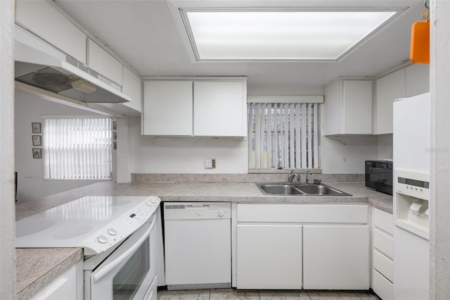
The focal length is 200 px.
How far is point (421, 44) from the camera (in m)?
0.481
